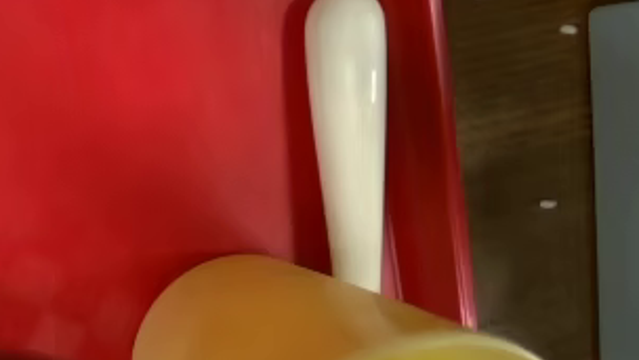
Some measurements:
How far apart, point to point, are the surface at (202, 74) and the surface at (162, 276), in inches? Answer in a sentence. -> distance from the surface at (202, 74) to the surface at (162, 276) is roughly 2.1 in
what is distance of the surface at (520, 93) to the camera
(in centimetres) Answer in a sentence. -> The surface at (520, 93) has a depth from the camera of 22.2 cm.
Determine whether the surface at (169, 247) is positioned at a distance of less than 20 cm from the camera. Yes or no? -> yes
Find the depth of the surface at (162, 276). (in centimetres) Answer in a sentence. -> The surface at (162, 276) has a depth from the camera of 17.4 cm.
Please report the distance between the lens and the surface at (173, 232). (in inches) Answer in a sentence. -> The surface at (173, 232) has a depth from the camera of 6.8 in.
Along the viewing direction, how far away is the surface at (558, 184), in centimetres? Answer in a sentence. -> The depth of the surface at (558, 184) is 23.8 cm.
